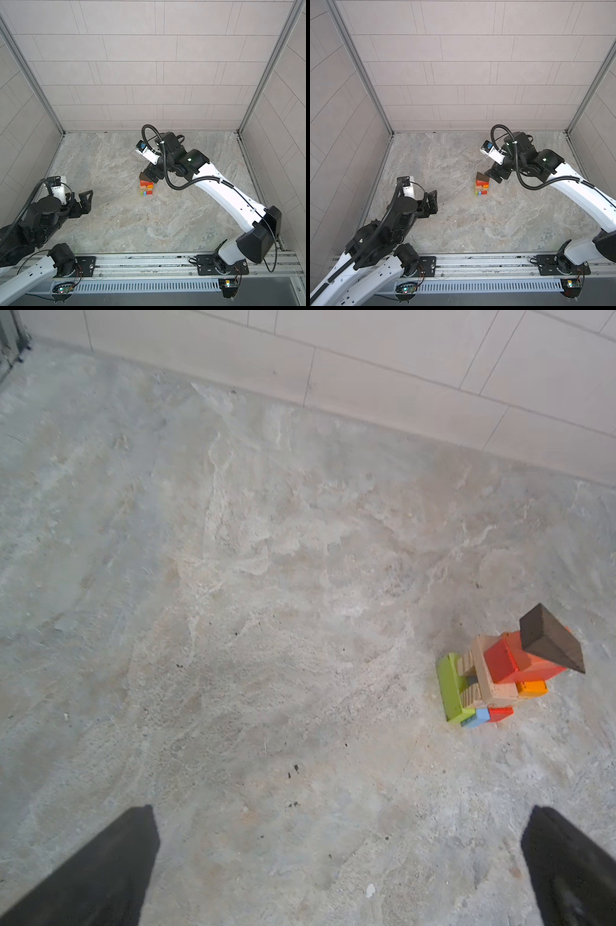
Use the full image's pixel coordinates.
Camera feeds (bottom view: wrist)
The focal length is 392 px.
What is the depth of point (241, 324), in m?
0.549
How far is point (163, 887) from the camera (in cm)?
27.5
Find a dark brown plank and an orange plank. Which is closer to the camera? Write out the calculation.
Dark brown plank: pixel (551, 637), depth ≈ 31.0 cm
Orange plank: pixel (532, 687), depth ≈ 36.3 cm
Depths: 31.0 < 36.3
Closer to the camera: dark brown plank
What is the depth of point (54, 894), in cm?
6.5
